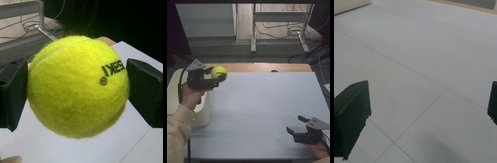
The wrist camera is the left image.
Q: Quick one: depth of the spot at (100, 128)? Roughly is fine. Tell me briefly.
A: Estimated at 98 millimeters.
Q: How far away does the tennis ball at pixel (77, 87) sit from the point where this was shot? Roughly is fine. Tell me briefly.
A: The depth is 83 millimeters.
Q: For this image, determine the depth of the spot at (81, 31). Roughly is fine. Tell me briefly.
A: I'd say 1842 millimeters.
